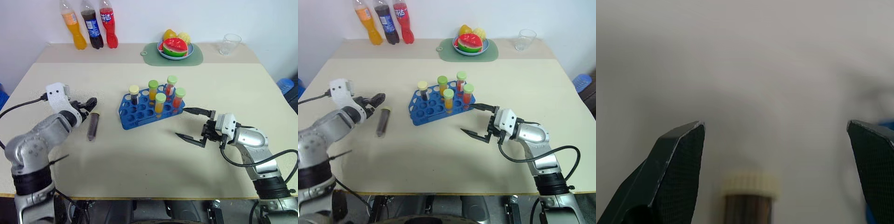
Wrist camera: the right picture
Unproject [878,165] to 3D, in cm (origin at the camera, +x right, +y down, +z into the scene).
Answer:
(4.1, 1.7, 7.7)

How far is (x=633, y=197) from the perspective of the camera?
6.1 centimetres

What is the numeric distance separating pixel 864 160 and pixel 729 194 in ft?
0.27

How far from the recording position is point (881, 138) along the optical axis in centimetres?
7.5

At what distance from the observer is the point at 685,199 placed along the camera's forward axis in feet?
0.26

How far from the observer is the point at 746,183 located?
14.7 cm

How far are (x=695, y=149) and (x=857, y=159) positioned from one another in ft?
0.20

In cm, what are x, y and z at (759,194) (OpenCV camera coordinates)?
(0.8, 4.6, 14.2)

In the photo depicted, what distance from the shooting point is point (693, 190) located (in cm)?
8.8

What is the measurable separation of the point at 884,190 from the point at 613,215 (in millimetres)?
73

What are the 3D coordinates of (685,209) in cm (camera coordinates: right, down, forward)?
(-1.8, 3.0, 7.8)

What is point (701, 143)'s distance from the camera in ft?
0.33

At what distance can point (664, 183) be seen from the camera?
2.55 inches

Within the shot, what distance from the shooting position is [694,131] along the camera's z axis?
9.2 centimetres

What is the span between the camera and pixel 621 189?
6.4cm
